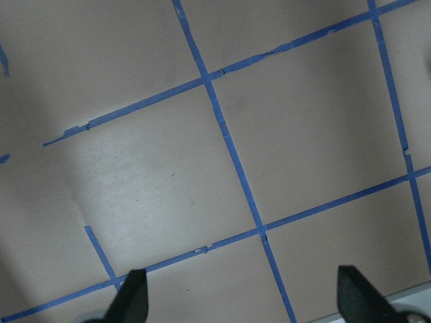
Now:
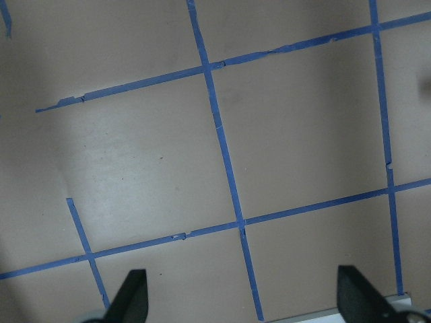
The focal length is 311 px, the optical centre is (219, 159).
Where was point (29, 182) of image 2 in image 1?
[46, 215]
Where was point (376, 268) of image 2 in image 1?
[407, 257]
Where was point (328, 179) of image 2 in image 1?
[345, 173]
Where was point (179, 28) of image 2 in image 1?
[173, 43]
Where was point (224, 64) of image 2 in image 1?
[223, 72]
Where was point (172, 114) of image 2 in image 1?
[177, 130]
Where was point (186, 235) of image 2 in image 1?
[207, 248]
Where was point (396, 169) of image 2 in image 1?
[414, 154]
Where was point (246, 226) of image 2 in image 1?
[267, 231]
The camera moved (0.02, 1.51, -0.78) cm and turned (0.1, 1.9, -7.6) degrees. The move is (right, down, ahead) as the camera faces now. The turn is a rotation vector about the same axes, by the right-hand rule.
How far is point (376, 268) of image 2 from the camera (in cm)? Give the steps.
Match in image 1: (407, 257)
Lens distortion: small
Corrected for the turn = (407, 257) rotated by (-0.1, -1.9, 7.6) degrees = (379, 279)
Parallax in y = 279 - 268 = 11 px
Pixels from centre = 279 - 159 = 120 px
Depth = (focal length * move down - pixels from centre * move ahead) / parallax = (311 * 1.51 - 120 * (-0.78)) / 11 = (469.61 - (-93.6)) / 11 = 563.21 / 11 = 51.2 cm
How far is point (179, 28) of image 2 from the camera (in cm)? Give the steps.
Match in image 1: (173, 43)
Lens distortion: small
Corrected for the turn = (173, 43) rotated by (-0.1, -1.9, 7.6) degrees = (178, 37)
Parallax in y = 37 - 28 = 9 px, too small to triangulate
Estimated depth ≈ 42.1 cm
